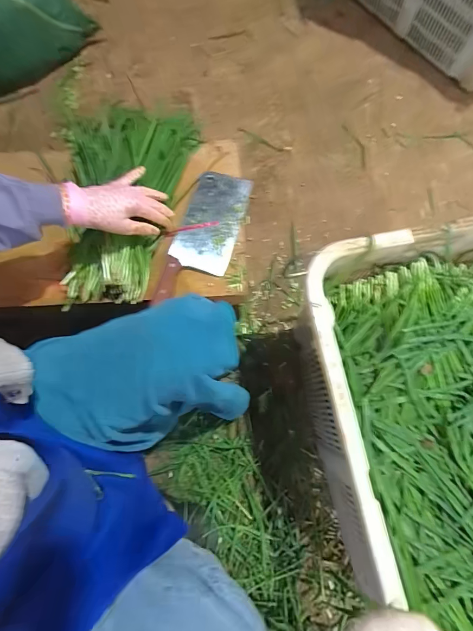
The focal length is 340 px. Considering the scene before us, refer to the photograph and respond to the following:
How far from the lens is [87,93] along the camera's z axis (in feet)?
3.568

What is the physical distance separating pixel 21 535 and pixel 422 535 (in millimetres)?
517

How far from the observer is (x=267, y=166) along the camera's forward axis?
0.950m

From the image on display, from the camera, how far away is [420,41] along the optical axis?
1.050m

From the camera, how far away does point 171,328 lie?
40.8cm

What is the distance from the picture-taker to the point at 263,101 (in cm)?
97.2

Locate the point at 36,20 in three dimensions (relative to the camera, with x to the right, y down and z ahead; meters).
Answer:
(-0.576, -0.845, 0.974)

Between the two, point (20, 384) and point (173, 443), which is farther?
point (173, 443)

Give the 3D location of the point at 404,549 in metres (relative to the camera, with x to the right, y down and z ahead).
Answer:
(0.228, 0.316, 0.458)

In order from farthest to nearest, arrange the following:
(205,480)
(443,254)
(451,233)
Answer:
1. (205,480)
2. (443,254)
3. (451,233)

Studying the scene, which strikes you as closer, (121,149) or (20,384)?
(20,384)

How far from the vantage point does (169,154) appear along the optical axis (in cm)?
60.7

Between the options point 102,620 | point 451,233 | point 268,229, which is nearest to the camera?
point 102,620

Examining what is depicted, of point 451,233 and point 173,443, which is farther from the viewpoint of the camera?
point 173,443

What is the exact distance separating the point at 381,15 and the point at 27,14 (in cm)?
105.2

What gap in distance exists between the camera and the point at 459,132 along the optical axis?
98.1 centimetres

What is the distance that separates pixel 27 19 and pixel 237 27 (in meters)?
0.610

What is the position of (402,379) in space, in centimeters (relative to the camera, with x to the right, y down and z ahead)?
(25.5, 9.9, 52.3)

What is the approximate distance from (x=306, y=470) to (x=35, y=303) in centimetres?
64.7

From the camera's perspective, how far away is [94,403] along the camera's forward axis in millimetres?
418

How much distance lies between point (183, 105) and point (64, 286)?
0.772 m

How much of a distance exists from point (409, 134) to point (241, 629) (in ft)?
3.896

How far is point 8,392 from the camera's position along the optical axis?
334 mm
